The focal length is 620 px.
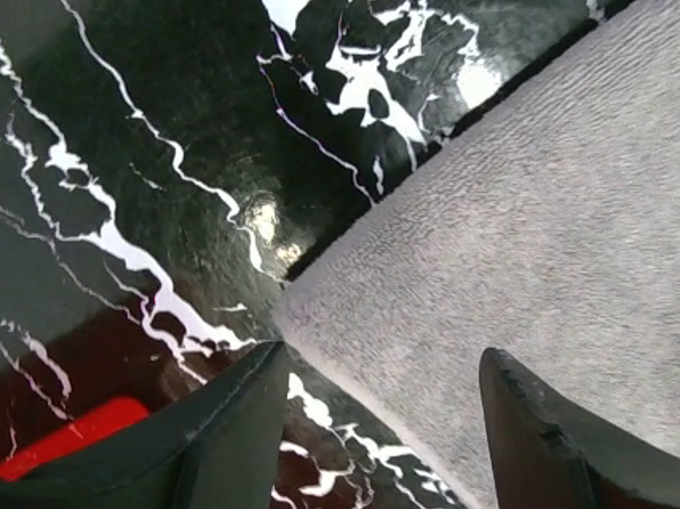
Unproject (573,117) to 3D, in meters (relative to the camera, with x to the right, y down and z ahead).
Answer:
(0.072, -0.042, 0.187)

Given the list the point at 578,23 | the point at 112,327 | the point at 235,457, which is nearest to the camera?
the point at 235,457

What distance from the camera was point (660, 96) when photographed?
7.34 inches

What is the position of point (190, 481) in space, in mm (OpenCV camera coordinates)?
(-19, 29, 80)

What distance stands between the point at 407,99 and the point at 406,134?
0.43 inches

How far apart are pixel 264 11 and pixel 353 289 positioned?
0.088 m

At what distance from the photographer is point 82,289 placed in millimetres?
222

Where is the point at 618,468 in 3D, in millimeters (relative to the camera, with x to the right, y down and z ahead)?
(34, 26, 72)

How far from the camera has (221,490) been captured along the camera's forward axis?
9.4 cm

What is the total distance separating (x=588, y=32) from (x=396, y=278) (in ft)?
0.319

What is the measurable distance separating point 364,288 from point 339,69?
69 millimetres

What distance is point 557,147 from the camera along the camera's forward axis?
18.9cm

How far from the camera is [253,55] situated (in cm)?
19.5

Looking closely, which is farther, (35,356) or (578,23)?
(35,356)

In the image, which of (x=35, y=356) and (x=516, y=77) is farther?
(x=35, y=356)

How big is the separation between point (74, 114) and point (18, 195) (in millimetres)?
34

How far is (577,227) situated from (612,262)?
19mm

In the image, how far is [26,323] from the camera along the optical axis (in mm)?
227

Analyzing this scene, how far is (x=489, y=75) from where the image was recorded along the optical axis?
7.65 inches

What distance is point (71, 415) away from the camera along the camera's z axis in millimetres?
239

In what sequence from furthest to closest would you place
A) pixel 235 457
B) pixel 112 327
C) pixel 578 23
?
pixel 112 327 → pixel 578 23 → pixel 235 457

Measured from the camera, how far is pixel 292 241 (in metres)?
0.214

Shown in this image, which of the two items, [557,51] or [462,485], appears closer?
[557,51]
